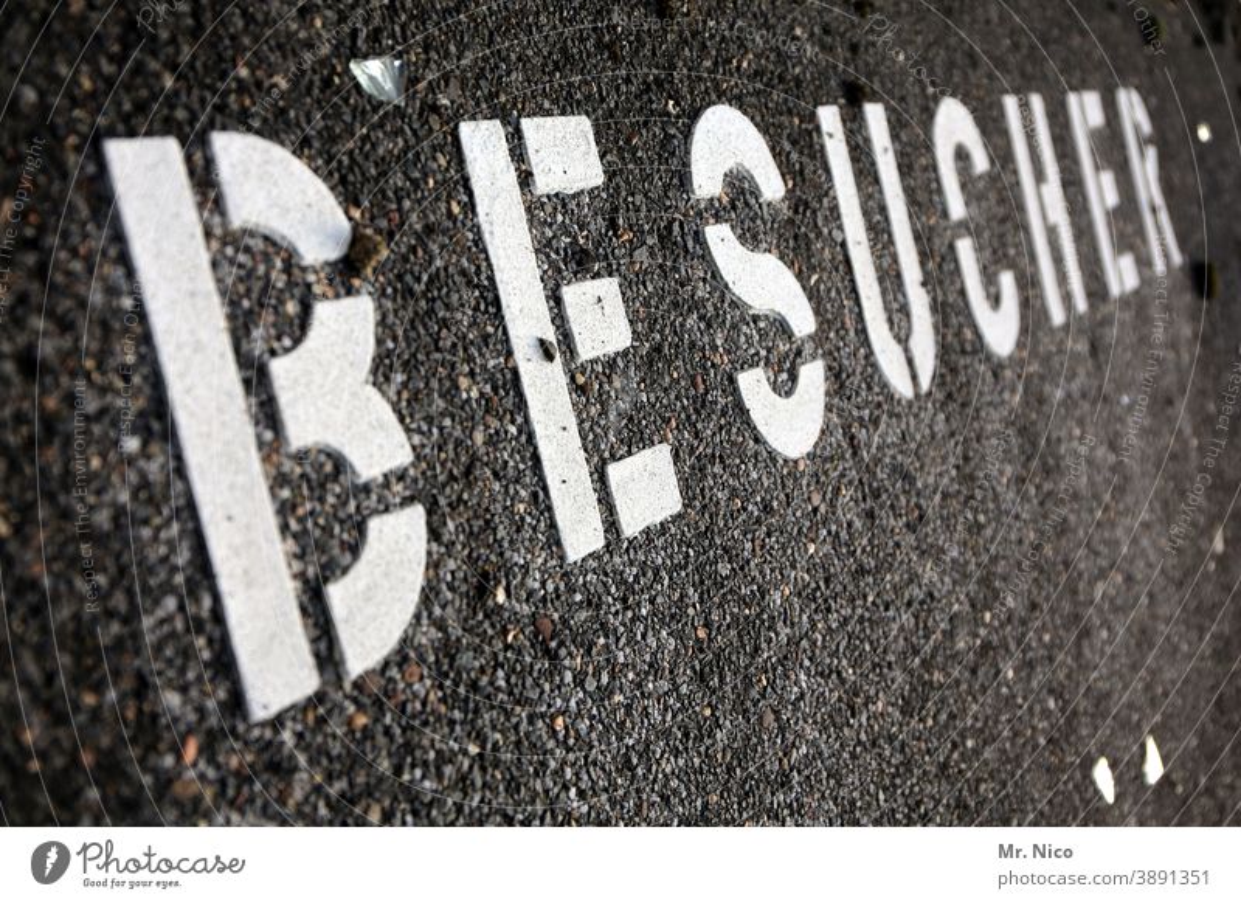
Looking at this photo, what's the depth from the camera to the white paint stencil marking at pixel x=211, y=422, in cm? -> The white paint stencil marking at pixel x=211, y=422 sits about 75.7 centimetres away.
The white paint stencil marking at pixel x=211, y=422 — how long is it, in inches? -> Maybe 10.6 inches.
